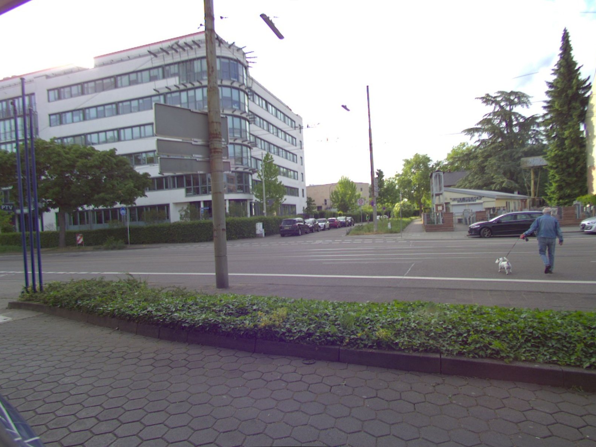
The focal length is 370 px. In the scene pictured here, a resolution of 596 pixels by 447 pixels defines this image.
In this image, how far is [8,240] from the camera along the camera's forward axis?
39.5 meters

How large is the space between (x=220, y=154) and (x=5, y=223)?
149 ft

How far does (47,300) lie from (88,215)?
44.6m

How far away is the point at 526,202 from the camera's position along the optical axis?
53413mm

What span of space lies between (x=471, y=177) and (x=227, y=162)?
74605 millimetres

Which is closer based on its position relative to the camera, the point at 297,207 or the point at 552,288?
the point at 552,288

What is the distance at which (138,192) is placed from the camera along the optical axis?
33.4m

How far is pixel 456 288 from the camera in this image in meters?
8.63

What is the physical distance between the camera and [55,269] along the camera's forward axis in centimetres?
1810

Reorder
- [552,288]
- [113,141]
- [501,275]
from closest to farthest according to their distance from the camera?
1. [552,288]
2. [501,275]
3. [113,141]

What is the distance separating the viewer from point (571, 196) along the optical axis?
127 ft

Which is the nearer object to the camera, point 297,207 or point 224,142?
point 224,142

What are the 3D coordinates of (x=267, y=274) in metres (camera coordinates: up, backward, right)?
(-1.63, -12.27, -1.01)

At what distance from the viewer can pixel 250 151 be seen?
146 feet

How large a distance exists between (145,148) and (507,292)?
43319 millimetres

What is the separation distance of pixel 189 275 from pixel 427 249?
34.2 ft

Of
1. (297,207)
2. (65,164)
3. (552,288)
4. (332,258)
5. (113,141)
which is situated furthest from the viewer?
(297,207)

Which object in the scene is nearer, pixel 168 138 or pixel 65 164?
pixel 168 138

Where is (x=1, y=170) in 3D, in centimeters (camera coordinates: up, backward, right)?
(413, -2967, -2379)

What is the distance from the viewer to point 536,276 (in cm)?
935

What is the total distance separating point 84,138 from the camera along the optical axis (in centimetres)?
4631

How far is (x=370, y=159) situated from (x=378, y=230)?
623 centimetres

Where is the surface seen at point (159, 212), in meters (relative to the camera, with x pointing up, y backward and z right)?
(1.41, -49.17, -18.39)
